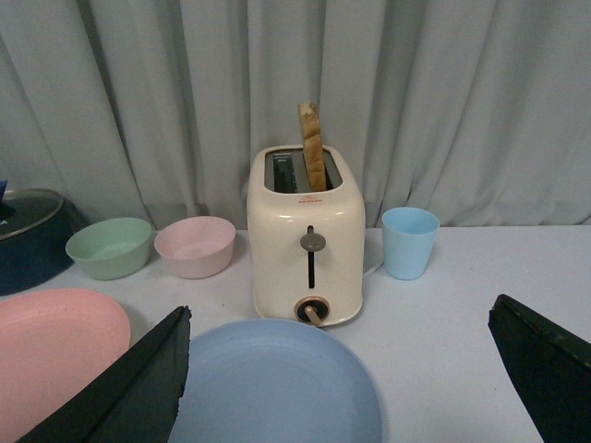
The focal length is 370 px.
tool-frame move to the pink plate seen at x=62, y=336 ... left 285 mm / down 259 mm / forward 231 mm
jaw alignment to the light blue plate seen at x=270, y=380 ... left 35 mm / down 253 mm
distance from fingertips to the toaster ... 258 mm
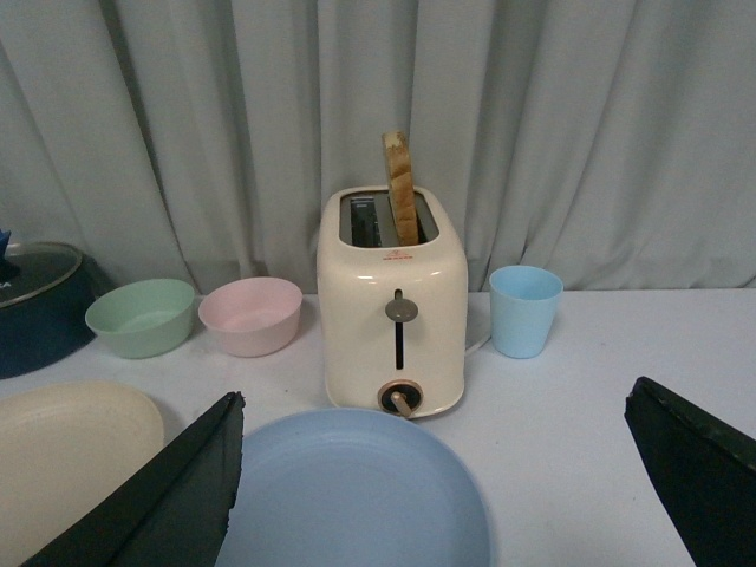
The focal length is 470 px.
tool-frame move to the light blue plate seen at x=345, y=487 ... left 35 mm / down 254 mm / forward 169 mm
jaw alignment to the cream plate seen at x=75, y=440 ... left 284 mm / down 261 mm
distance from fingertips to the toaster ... 269 mm
